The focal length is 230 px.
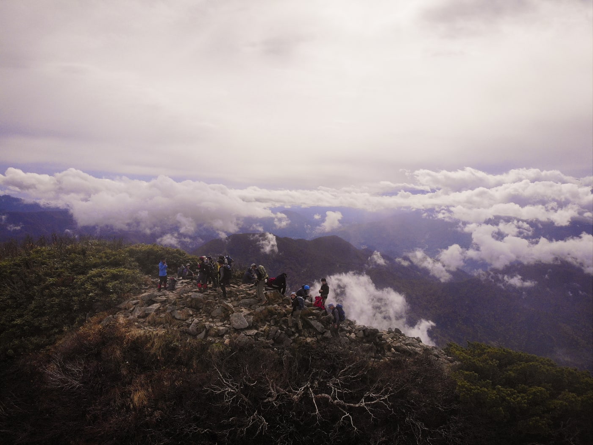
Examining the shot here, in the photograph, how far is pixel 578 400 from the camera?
29.9ft

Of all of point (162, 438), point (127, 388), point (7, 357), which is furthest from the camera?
point (7, 357)

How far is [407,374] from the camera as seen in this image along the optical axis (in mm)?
11024

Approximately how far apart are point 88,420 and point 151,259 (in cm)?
1456

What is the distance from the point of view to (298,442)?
8.68 m

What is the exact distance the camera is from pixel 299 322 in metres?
13.7

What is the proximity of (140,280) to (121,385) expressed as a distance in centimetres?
890

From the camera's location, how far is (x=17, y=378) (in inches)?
443

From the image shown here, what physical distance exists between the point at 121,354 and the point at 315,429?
376 inches

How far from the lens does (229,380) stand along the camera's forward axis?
31.7 ft

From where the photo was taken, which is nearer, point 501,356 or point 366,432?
point 366,432

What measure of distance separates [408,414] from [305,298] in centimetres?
835

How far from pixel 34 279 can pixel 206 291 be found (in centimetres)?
1158

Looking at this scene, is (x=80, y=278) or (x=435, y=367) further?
(x=80, y=278)

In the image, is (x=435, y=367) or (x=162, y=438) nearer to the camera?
(x=162, y=438)

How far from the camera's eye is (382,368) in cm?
1172

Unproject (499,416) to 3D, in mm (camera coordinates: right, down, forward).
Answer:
(8121, 7846, 9321)

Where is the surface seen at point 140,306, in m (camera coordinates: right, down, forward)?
(-9.78, 5.37, 14.60)

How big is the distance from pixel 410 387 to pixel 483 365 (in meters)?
4.49

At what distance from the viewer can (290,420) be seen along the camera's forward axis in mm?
9134

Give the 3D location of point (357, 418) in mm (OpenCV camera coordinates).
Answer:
(2371, 7772, 9124)

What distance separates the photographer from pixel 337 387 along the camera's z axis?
10.2 meters

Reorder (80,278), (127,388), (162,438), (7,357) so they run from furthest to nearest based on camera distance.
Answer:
1. (80,278)
2. (7,357)
3. (127,388)
4. (162,438)
